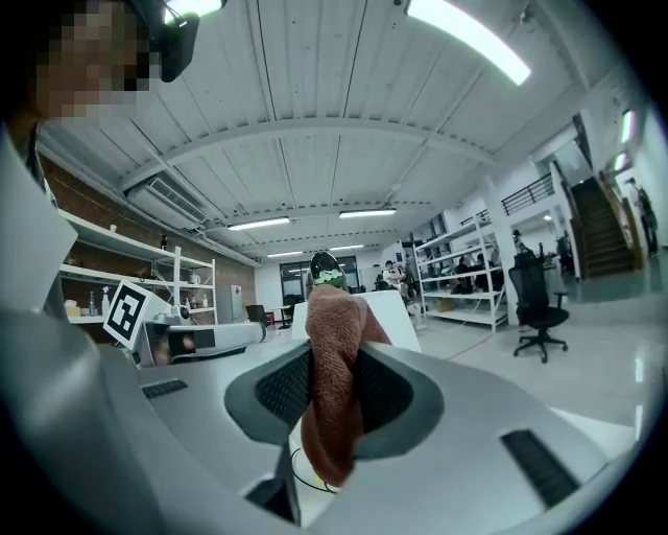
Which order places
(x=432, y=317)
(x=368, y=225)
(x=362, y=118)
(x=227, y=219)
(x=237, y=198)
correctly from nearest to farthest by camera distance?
(x=362, y=118)
(x=237, y=198)
(x=227, y=219)
(x=432, y=317)
(x=368, y=225)

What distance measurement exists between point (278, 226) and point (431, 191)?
3.77 metres

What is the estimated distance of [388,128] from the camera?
1.41 meters

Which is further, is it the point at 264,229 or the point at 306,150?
the point at 264,229

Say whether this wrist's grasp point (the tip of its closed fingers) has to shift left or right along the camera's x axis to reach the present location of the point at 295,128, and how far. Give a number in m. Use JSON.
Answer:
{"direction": "left", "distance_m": 0.387}

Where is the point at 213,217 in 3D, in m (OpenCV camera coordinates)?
(-2.658, -0.987, 2.872)

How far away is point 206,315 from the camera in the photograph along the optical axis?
2899 millimetres

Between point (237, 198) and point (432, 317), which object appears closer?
point (237, 198)

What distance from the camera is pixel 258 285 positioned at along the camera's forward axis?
4.76 metres

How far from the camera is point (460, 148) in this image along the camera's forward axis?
1.54m

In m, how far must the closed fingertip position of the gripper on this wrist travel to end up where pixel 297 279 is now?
5.04

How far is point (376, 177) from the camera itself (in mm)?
2508

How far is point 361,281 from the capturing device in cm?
512.0

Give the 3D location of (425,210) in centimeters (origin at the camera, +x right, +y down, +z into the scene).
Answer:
(225.3, -130.9, 350.9)

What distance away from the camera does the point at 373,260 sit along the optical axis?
534.4 centimetres

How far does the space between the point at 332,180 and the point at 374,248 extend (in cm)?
339.5

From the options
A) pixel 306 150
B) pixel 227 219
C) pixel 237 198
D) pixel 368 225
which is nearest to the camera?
pixel 306 150

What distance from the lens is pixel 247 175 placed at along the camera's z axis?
79.64 inches

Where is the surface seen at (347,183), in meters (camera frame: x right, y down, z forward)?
(0.214, -1.419, 2.625)

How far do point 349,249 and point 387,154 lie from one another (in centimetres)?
354.8

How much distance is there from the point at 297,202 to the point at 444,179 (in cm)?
297.9

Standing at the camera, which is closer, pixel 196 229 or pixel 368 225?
pixel 196 229

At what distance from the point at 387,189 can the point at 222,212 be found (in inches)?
134.82

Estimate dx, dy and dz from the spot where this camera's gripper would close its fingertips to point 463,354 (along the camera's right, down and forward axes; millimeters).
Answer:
(1709, 1160, 1448)

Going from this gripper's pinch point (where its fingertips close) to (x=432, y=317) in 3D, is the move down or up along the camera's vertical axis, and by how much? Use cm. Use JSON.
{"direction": "down", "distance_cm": 133.4}

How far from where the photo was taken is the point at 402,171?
7.819 ft

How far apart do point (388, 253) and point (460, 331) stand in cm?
343.3
